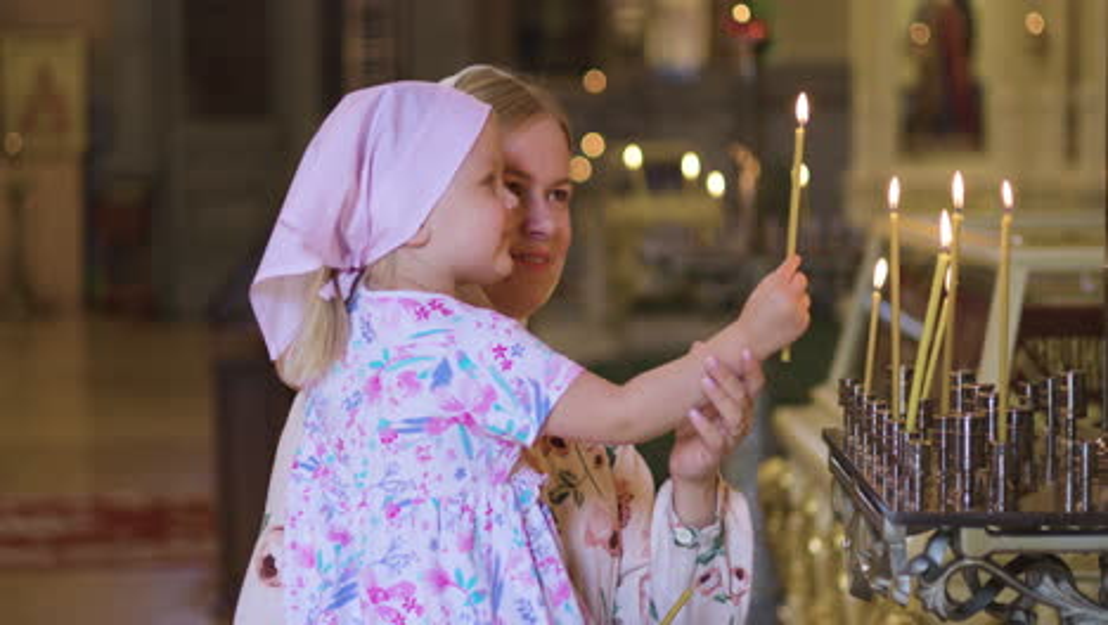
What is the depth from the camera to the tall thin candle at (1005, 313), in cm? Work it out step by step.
Edge pixels: (1007, 179), (1002, 442)
Real size across the view ~ 30.1 cm
Apparent size = sqrt((1007 - 1002)**2 + (442 - 179)**2) = 263 px
Focal length ~ 2170 px
Depth = focal length * real size / apparent size = 2170 * 30.1 / 263 = 248.4 cm
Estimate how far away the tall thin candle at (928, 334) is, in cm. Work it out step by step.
Edge pixels: (949, 213), (909, 433)
Real size across the view ~ 25.6 cm
Apparent size = sqrt((949 - 909)**2 + (433 - 213)**2) = 224 px
Depth = focal length * real size / apparent size = 2170 * 25.6 / 224 = 248.0 cm
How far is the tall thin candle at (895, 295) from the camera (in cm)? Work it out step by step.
Edge pixels: (892, 176), (895, 415)
Real size across the view ~ 28.7 cm
Apparent size = sqrt((895 - 892)**2 + (415 - 176)**2) = 239 px
Depth = focal length * real size / apparent size = 2170 * 28.7 / 239 = 260.6 cm
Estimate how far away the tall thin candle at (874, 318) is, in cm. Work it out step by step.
Edge pixels: (882, 257), (864, 394)
Real size across the view ~ 17.7 cm
Apparent size = sqrt((882 - 864)**2 + (394 - 257)**2) = 138 px
Depth = focal length * real size / apparent size = 2170 * 17.7 / 138 = 278.3 cm
